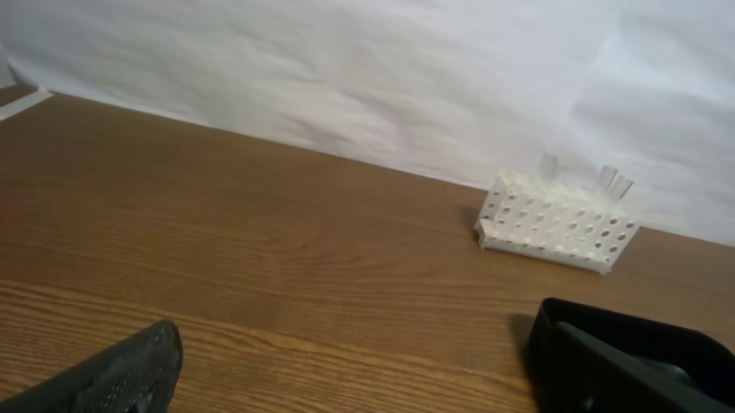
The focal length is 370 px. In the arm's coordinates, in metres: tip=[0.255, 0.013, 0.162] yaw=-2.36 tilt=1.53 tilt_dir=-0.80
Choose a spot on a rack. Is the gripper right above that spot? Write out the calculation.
Rack: at (556, 220)
Spot straight below the gripper: below the picture
Gap right in the picture ≈ 0.259 m
Gap up in the picture ≈ 0.330 m
Picture right, in the arm's axes = (cos(yaw), sin(yaw)) = (cos(-2.36), sin(-2.36)) = (-0.710, -0.704)
Picture up, in the arm's axes = (-sin(yaw), cos(yaw)) = (0.704, -0.710)
Move = gap right × picture right + gap up × picture up = 0.259 × (-0.710, -0.704) + 0.330 × (0.704, -0.710) = (0.048, -0.417) m
New position = tip + move = (0.255, 0.013) + (0.048, -0.417) = (0.303, -0.404) m
Distance to move = √(0.048² + (-0.417)²) = 0.420 m
Lined up (within 0.02 m)? 0.420 ≥ 0.02, so no
